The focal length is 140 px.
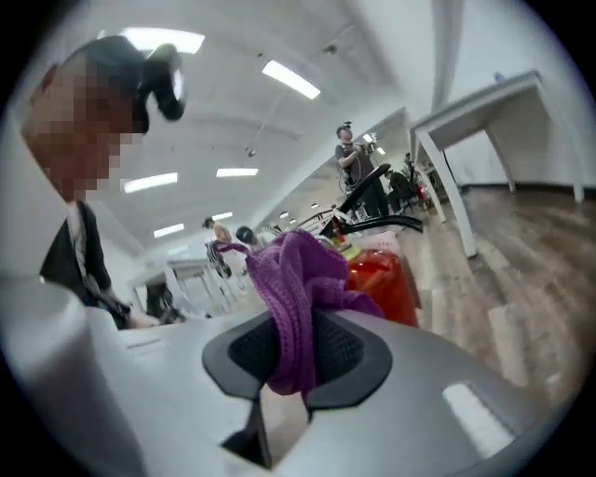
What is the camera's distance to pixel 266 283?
9.2 cm

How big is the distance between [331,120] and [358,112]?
31.01 inches

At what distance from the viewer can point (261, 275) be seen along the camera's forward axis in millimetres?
95

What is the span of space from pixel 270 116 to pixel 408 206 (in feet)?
13.183

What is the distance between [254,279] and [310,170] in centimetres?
447.9

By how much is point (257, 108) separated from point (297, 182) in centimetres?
249.3

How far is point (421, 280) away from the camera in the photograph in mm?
583

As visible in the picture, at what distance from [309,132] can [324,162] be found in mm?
1142

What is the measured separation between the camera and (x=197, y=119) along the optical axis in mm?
1954

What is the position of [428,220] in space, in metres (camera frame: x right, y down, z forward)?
(1.612, -0.195, 1.414)

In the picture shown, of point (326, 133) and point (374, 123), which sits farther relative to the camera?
point (326, 133)

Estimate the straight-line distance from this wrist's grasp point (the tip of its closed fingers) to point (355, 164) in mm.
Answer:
1917

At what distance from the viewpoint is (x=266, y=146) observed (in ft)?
12.654

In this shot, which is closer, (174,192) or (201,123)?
(201,123)

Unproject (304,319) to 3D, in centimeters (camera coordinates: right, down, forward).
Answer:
(0.2, 5.8, 8.9)

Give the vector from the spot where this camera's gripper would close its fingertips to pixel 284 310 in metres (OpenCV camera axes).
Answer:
(-0.004, -0.004, -0.021)

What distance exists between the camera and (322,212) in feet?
14.648

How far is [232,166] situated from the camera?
409.5 centimetres

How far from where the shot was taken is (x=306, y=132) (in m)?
3.788

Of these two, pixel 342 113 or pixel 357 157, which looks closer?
pixel 357 157

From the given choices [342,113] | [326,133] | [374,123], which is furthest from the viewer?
[326,133]

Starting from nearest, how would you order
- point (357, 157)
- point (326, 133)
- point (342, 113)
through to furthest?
point (357, 157), point (342, 113), point (326, 133)

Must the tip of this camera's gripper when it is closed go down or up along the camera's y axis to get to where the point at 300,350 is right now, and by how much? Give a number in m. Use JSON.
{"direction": "down", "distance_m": 0.028}

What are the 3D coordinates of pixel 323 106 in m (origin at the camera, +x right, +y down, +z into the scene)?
(0.599, -3.425, 2.940)

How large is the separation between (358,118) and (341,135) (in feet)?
6.418

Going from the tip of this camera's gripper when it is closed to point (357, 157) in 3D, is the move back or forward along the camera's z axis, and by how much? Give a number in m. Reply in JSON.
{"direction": "forward", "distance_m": 1.451}

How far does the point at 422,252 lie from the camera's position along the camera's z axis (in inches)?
32.70
